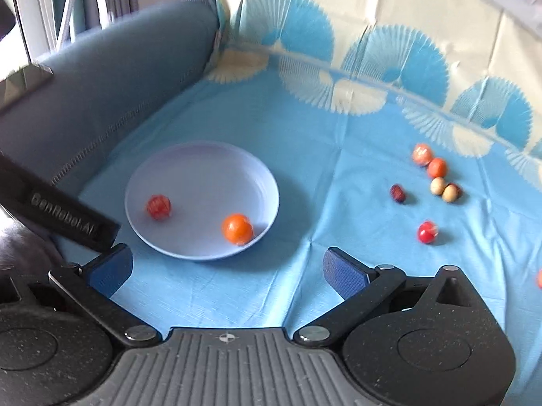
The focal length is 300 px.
If the padded blue-grey armrest at pixel column 113, row 81 were pushed a little toward the right edge of the frame, would it get farther from the centre?
no
If each had a box made to fit it snugly and you swapped their boxes, which would rattle around loosely, the orange fruit at pixel column 237, row 228 or the pale lilac plate at pixel column 203, row 167?
the orange fruit
Suppose another picture is butted against this photo's right edge. Is the red speckled fruit at pixel column 159, row 206 nearer that shared border than the opposite edge?
no
Would pulling the padded blue-grey armrest at pixel column 113, row 81 toward the orange fruit at pixel column 237, row 228 mean dragging it to the right in the image?
yes
Would the orange fruit at pixel column 237, row 228 fit inside a box that only just holds the pale lilac plate at pixel column 203, row 167?
yes
